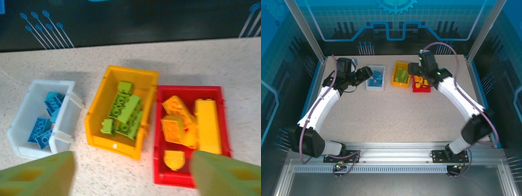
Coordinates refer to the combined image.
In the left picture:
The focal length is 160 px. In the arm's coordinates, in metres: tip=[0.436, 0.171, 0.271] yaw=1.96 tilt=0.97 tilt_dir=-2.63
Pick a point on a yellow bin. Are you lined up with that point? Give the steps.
Yellow bin: at (118, 148)
Going straight down, the gripper lands at: (154, 177)
Gap right in the image ≈ -0.069 m
Gap up in the image ≈ 0.054 m
Image right, in the arm's axes = (cos(yaw), sin(yaw)) = (cos(1.96), sin(1.96)) = (-0.379, 0.925)
Image up, in the arm's axes = (-sin(yaw), cos(yaw)) = (-0.925, -0.379)
Move = gap right * image right + gap up * image up = -0.069 * (-0.379, 0.925) + 0.054 * (-0.925, -0.379) = (-0.024, -0.084) m
Target = tip + move = (0.436, 0.171) + (-0.024, -0.084) = (0.412, 0.087) m
Distance to move = sqrt((-0.024)^2 + (-0.084)^2) = 0.087 m
Lined up (within 0.02 m)? 0.087 >= 0.02, so no
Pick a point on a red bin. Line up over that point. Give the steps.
Red bin: at (179, 179)
Going straight down, the gripper lands at: (154, 177)
Gap right in the image ≈ 0.042 m
Gap up in the image ≈ -0.004 m
Image right, in the arm's axes = (cos(yaw), sin(yaw)) = (cos(1.96), sin(1.96)) = (-0.379, 0.925)
Image up, in the arm's axes = (-sin(yaw), cos(yaw)) = (-0.925, -0.379)
Move = gap right * image right + gap up * image up = 0.042 * (-0.379, 0.925) + (-0.004) * (-0.925, -0.379) = (-0.012, 0.040) m
Target = tip + move = (0.436, 0.171) + (-0.012, 0.040) = (0.424, 0.211) m
Distance to move = sqrt((-0.012)^2 + 0.040^2) = 0.042 m
Lined up before moving (within 0.02 m)? 0.042 >= 0.02, so no
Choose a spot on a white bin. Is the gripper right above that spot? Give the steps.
White bin: at (20, 147)
Going straight down, the gripper lands at: (154, 177)
Gap right in the image ≈ -0.295 m
Gap up in the image ≈ 0.063 m
Image right, in the arm's axes = (cos(yaw), sin(yaw)) = (cos(1.96), sin(1.96)) = (-0.379, 0.925)
Image up, in the arm's axes = (-sin(yaw), cos(yaw)) = (-0.925, -0.379)
Move = gap right * image right + gap up * image up = -0.295 * (-0.379, 0.925) + 0.063 * (-0.925, -0.379) = (0.054, -0.297) m
Target = tip + move = (0.436, 0.171) + (0.054, -0.297) = (0.490, -0.126) m
Distance to move = sqrt(0.054^2 + (-0.297)^2) = 0.302 m
Lined up (within 0.02 m)? 0.302 >= 0.02, so no
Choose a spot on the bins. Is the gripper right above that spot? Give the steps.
Bins: at (125, 87)
Going straight down, the gripper lands at: (154, 177)
Gap right in the image ≈ -0.056 m
Gap up in the image ≈ 0.196 m
Image right, in the arm's axes = (cos(yaw), sin(yaw)) = (cos(1.96), sin(1.96)) = (-0.379, 0.925)
Image up, in the arm's axes = (-sin(yaw), cos(yaw)) = (-0.925, -0.379)
Move = gap right * image right + gap up * image up = -0.056 * (-0.379, 0.925) + 0.196 * (-0.925, -0.379) = (-0.160, -0.126) m
Target = tip + move = (0.436, 0.171) + (-0.160, -0.126) = (0.276, 0.045) m
Distance to move = sqrt((-0.160)^2 + (-0.126)^2) = 0.204 m
Lined up (within 0.02 m)? 0.204 >= 0.02, so no
